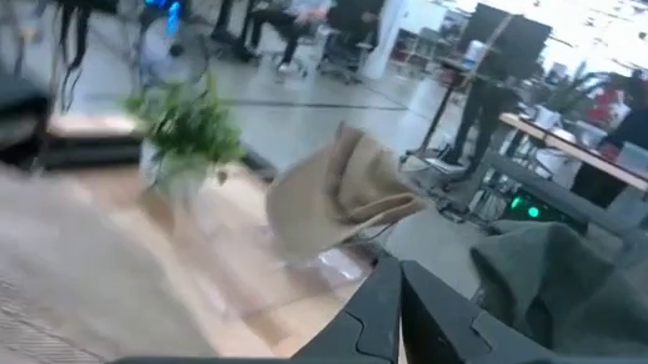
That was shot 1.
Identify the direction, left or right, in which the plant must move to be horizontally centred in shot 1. Right
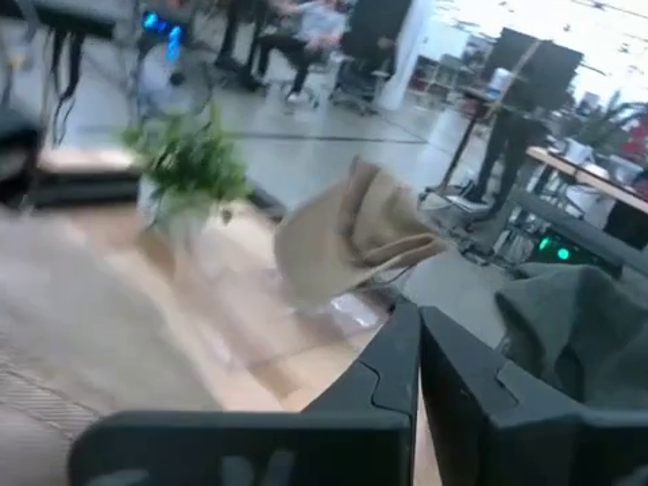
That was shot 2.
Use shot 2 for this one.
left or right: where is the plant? Left
